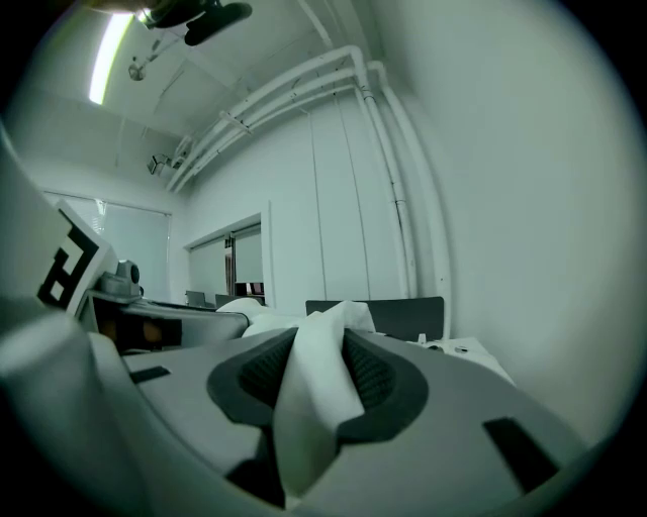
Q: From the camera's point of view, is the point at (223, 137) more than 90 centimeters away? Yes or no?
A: yes
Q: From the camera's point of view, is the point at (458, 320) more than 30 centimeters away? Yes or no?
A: yes
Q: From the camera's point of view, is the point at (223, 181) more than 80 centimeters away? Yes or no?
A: yes
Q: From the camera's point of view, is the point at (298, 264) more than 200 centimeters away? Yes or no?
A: no
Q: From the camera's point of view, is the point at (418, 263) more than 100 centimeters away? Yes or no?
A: no
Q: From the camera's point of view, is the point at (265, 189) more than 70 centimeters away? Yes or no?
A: yes
